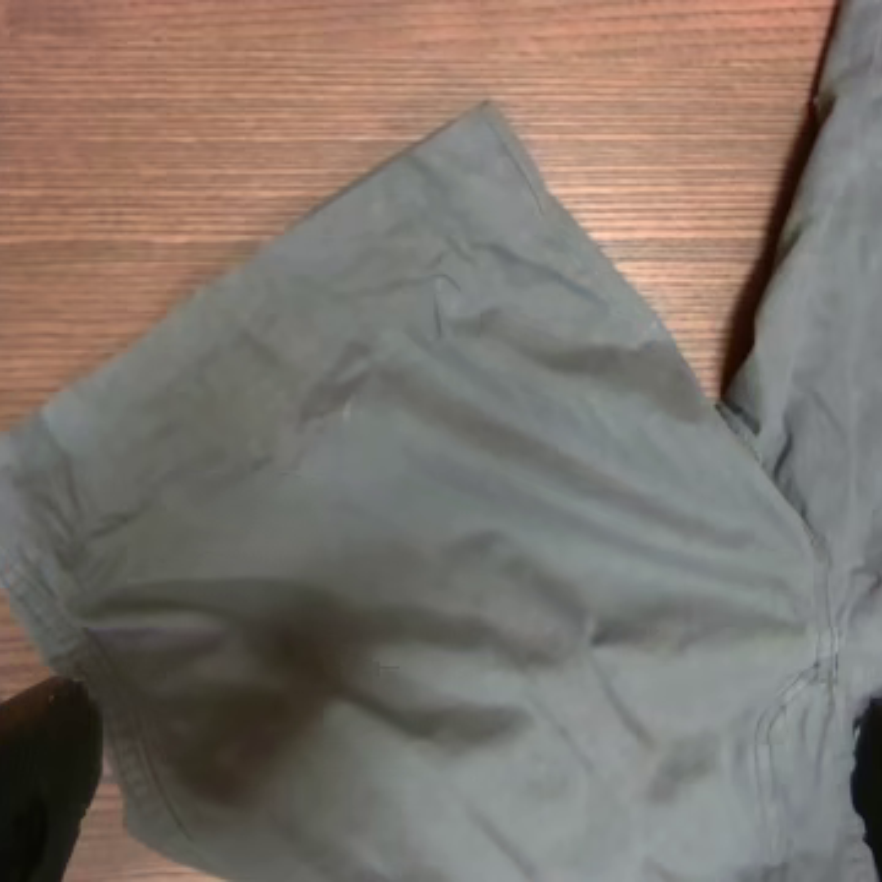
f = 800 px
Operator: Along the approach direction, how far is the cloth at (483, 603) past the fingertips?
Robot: 20.6 cm.
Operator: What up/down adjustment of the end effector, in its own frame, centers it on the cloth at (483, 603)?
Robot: 14.0 cm down.
